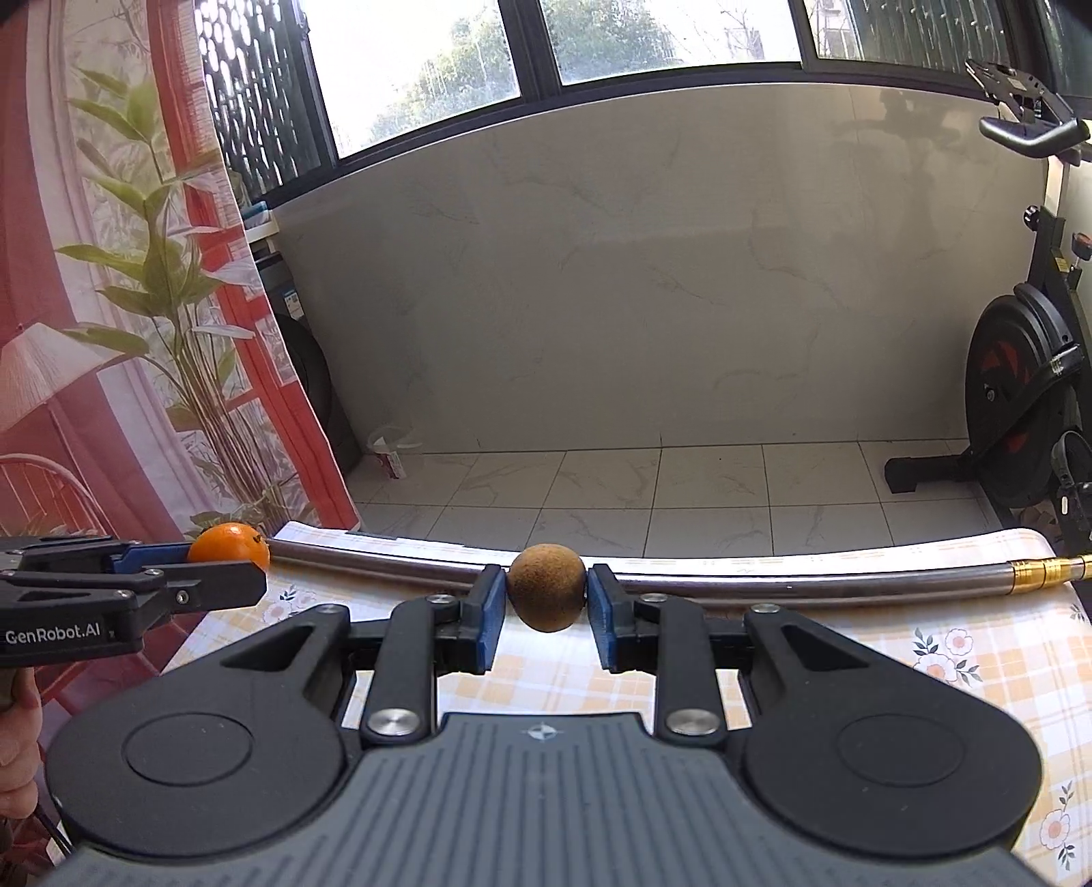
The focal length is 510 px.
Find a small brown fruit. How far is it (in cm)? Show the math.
Position in the image: (547, 574)
Edge pixels: (546, 544), (546, 632)
Span in the image = 632 - 544 = 88 px
Real span ≈ 2.5 cm
Distance from the camera = focal length · real span / span in the image = 510 · 2.5 / 88 = 14.5 cm
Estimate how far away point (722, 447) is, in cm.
141.5
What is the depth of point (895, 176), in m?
0.866
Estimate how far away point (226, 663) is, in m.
0.064
